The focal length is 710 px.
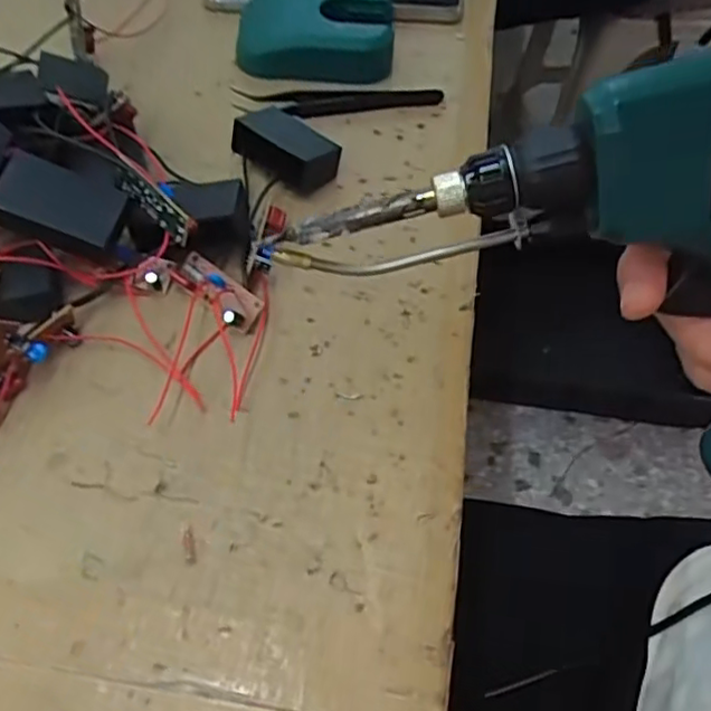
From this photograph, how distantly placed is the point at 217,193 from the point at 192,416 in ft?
0.350

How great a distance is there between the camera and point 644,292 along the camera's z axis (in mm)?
233

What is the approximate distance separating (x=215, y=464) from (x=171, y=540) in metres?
0.033

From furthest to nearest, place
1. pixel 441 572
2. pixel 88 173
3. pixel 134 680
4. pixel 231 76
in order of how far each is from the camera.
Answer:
pixel 231 76, pixel 88 173, pixel 441 572, pixel 134 680

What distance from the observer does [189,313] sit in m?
0.307

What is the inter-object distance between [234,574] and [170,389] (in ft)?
0.262

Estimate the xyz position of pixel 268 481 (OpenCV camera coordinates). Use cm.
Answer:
(-3.3, 4.8, 26.7)

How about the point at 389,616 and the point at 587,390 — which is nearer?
the point at 389,616

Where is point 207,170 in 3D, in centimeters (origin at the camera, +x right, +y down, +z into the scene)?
(-7.8, -9.8, 37.3)

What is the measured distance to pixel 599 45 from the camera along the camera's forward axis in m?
1.137

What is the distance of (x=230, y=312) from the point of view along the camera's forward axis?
0.297m

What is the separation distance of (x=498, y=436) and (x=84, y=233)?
979mm

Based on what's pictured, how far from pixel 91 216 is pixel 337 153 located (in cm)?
12.8

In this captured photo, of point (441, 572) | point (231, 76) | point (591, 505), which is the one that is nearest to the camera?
point (441, 572)

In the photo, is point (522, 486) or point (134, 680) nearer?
point (134, 680)

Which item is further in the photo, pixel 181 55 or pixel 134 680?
pixel 181 55

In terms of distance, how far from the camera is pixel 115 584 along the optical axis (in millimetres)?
242

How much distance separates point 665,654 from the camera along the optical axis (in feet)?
1.249

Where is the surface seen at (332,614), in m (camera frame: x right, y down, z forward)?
(-0.008, 0.088, 0.240)

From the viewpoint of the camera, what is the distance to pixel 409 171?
37.3cm

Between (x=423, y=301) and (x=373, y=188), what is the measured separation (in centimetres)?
7.9

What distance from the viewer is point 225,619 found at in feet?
0.776

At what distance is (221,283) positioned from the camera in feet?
1.011
